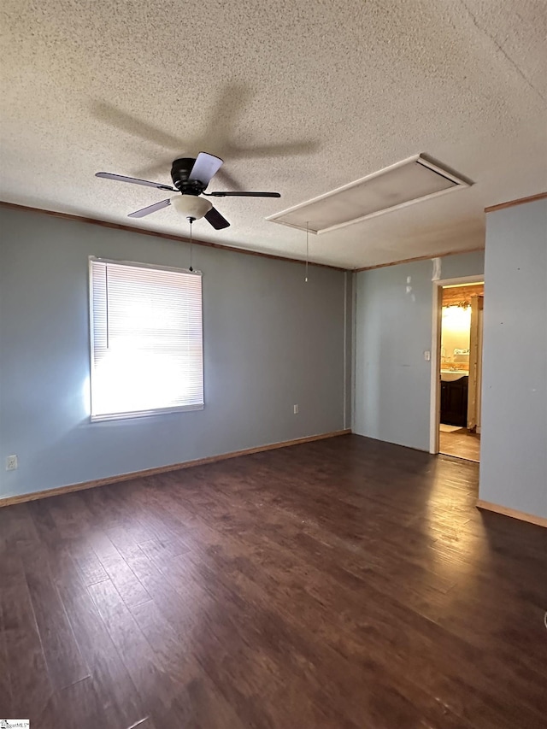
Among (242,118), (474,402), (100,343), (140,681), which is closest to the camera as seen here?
(140,681)

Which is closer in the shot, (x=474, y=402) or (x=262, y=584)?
(x=262, y=584)

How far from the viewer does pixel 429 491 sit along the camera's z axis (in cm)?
354

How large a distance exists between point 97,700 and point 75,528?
1604 mm

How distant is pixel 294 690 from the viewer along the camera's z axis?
4.85 ft

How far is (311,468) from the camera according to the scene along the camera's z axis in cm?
423

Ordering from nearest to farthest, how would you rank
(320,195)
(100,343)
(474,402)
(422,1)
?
(422,1) < (320,195) < (100,343) < (474,402)

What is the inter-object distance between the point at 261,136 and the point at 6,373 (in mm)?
2807

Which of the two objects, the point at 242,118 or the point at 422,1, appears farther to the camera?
the point at 242,118

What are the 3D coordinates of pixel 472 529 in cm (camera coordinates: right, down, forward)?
(147, 122, 279)

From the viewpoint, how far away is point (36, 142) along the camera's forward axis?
7.02ft

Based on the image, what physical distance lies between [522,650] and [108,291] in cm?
390

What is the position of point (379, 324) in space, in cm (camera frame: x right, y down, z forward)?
(154, -59, 550)

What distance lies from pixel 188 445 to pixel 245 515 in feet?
4.85

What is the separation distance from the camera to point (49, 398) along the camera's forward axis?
3.40 metres

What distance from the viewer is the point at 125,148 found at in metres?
2.19

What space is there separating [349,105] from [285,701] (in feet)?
8.40

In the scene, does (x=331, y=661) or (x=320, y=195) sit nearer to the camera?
(x=331, y=661)

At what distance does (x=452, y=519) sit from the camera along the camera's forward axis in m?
2.96

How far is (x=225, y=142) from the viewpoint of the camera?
2111 millimetres

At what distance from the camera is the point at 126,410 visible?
381 cm

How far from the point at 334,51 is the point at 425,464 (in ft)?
13.3

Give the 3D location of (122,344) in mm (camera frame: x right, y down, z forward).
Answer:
(-1499, -195, 3744)
